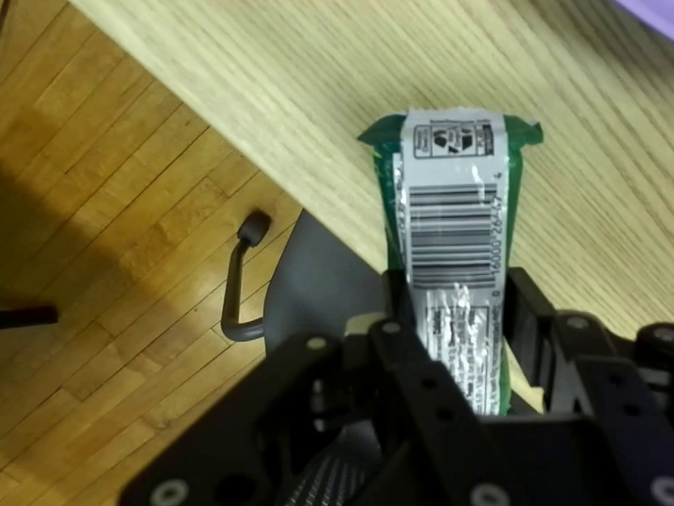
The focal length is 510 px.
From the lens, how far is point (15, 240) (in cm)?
107.3

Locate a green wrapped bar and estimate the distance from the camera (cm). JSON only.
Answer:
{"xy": [452, 204], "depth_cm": 14.3}

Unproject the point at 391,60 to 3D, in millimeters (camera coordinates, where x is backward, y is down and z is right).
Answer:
(-184, -70, 20)

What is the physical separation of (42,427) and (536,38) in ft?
4.795

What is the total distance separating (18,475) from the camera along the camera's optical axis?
1.378 metres

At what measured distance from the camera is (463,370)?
0.529 feet

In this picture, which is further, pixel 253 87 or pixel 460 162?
pixel 253 87

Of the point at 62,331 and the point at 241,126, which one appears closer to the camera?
the point at 241,126

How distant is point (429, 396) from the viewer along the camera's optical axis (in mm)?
90

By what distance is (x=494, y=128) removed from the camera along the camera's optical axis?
13.9 centimetres

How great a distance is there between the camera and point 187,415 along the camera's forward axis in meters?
1.239

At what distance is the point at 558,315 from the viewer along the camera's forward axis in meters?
0.128

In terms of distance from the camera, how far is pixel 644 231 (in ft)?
0.669

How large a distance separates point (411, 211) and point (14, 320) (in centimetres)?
118.3

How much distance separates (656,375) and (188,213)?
0.973m

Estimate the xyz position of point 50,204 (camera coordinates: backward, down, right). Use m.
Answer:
(-1.031, -0.094, -0.558)

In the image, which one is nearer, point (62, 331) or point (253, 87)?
point (253, 87)

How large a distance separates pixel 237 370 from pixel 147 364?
206mm
